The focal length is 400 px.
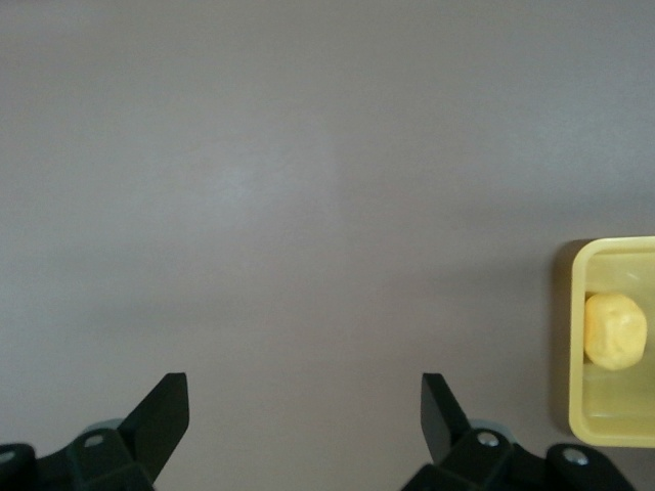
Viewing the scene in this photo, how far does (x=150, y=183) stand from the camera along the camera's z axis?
56.2cm

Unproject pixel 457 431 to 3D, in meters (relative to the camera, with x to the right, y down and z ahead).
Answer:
(0.037, 0.052, 0.113)

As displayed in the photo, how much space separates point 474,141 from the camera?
0.493 metres

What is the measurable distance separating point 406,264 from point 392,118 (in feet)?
0.622

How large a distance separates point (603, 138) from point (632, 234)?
4.86 inches

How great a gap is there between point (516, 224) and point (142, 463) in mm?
489

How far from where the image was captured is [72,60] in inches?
21.95

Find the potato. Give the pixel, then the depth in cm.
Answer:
(616, 329), 45.7 cm

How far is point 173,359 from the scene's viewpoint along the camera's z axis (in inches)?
23.25

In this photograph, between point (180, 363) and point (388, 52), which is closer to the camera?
point (388, 52)

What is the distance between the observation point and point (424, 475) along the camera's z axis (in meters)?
0.086

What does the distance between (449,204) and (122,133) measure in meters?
0.463

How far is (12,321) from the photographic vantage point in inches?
24.62

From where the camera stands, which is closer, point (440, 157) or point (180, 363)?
point (440, 157)

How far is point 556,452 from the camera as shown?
3.94 inches

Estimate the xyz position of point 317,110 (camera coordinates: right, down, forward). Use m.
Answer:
(-0.017, -0.182, 0.518)

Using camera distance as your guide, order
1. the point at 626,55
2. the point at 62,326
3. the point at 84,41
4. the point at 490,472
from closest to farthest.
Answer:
the point at 490,472 → the point at 626,55 → the point at 84,41 → the point at 62,326

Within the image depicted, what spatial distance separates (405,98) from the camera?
0.500 meters
